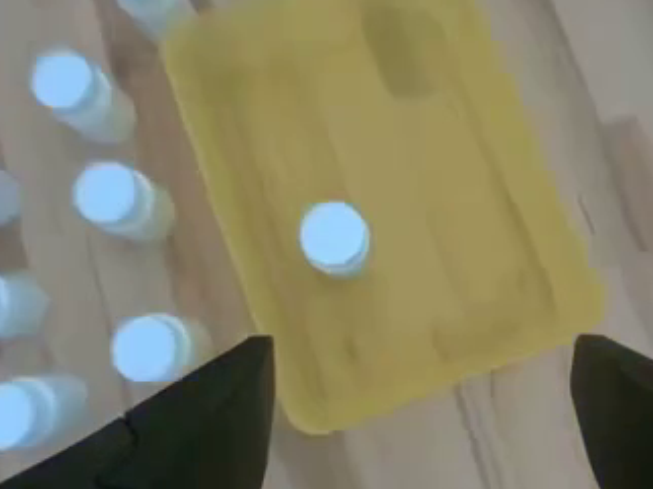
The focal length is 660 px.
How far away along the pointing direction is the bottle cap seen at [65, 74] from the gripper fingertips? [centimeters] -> 29.6
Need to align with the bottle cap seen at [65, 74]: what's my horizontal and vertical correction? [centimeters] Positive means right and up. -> (-18.4, 1.6)
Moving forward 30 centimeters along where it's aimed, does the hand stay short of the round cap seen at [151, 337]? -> no
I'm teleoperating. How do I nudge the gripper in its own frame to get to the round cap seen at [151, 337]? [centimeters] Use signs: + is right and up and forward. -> (-12.7, -11.7, 22.3)
